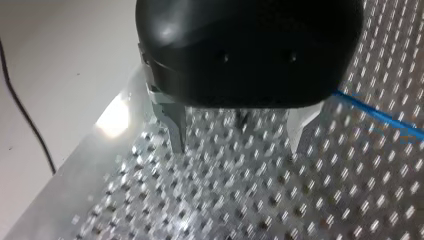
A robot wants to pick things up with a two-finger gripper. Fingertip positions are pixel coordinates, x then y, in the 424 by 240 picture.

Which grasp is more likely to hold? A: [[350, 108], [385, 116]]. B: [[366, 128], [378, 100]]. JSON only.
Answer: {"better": "B", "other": "too_narrow"}

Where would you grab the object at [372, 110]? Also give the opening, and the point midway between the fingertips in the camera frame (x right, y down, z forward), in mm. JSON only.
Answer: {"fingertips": [[361, 124], [374, 101]], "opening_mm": 29, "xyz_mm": [132, -14, 264]}

